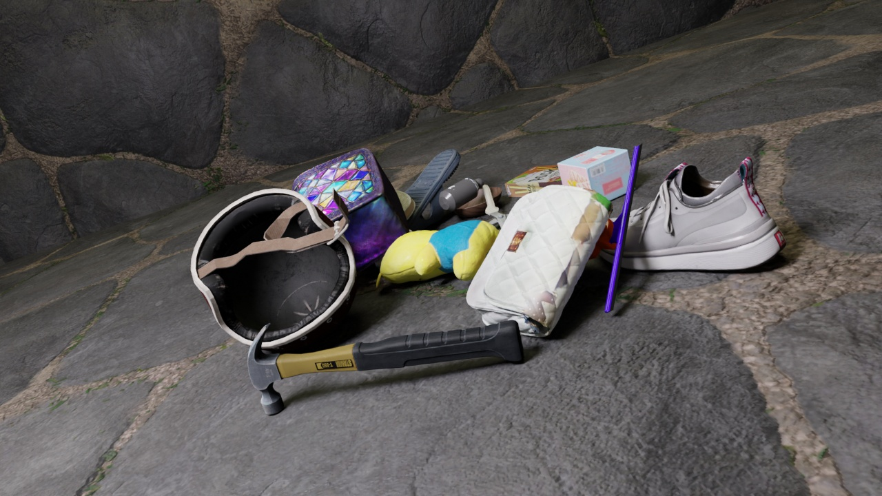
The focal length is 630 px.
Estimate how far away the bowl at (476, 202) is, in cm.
131.5
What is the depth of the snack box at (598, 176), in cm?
115.2
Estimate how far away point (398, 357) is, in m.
0.729
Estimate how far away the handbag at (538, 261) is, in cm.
79.3
